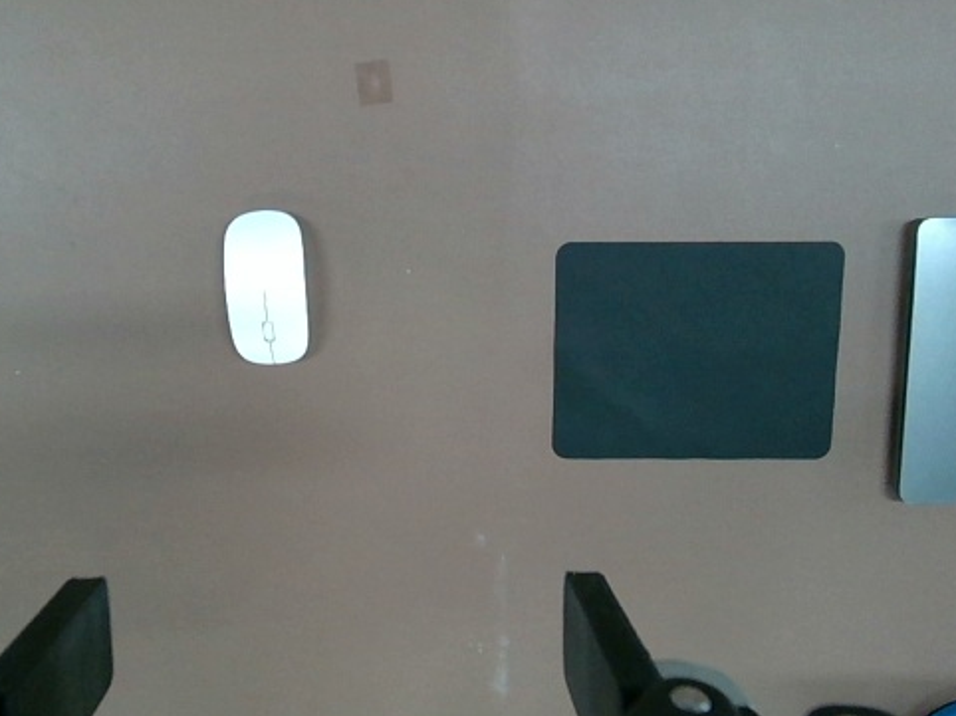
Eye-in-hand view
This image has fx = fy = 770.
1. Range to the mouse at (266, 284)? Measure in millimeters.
558 millimeters
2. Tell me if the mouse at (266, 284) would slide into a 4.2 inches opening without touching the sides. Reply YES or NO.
YES
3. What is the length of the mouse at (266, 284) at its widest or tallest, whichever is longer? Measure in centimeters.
11.3 centimeters
